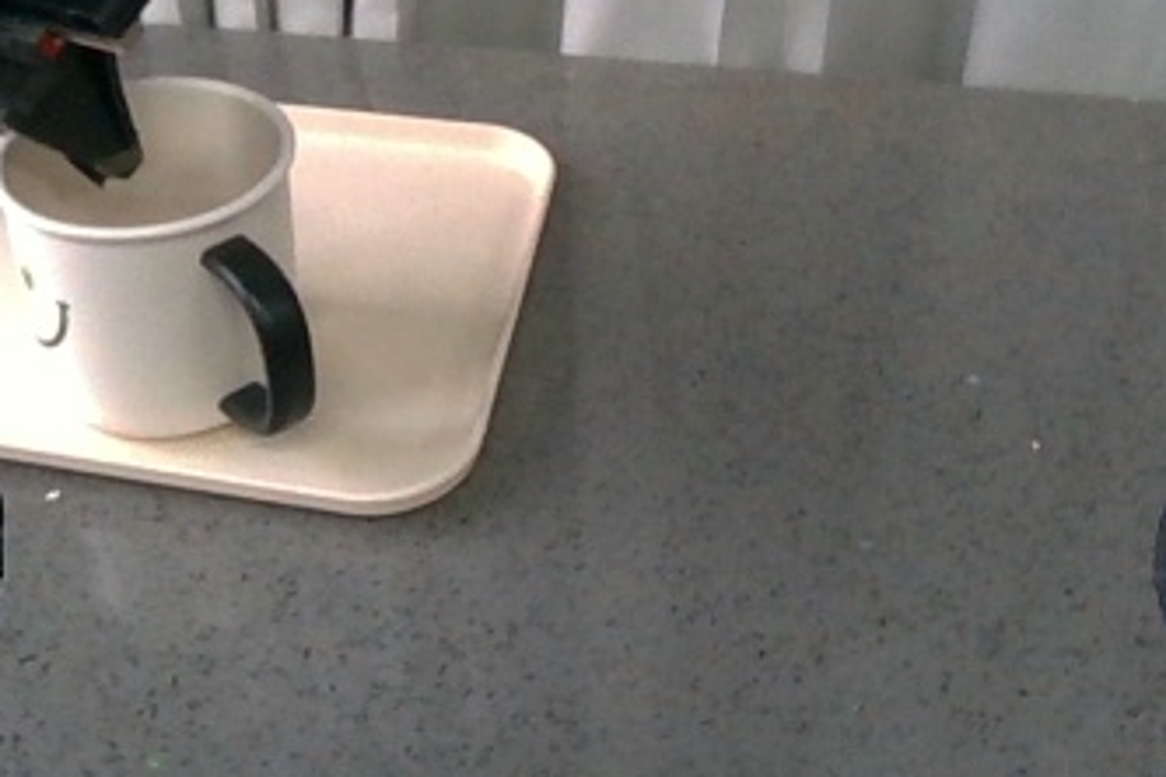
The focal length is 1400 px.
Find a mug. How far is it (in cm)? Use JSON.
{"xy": [159, 274], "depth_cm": 40.5}
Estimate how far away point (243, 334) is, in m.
0.43
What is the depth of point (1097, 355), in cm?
48.6
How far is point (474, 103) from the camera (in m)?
0.64
